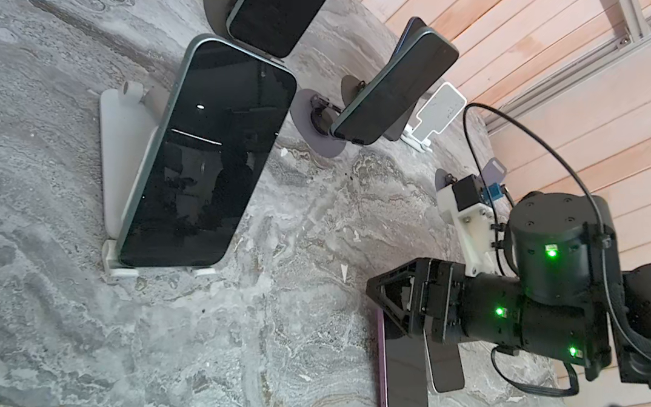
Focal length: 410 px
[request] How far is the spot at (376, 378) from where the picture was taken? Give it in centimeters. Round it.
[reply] Roughly 40 cm.
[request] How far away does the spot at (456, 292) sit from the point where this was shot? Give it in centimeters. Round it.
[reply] 34 cm or so.
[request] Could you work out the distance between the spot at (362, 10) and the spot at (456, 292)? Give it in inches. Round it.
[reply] My estimate is 21 in.
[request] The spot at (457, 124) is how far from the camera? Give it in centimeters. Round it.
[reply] Maybe 83 cm.
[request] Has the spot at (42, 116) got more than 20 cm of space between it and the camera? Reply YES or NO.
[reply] YES
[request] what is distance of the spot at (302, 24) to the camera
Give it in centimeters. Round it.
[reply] I'd say 43 cm.
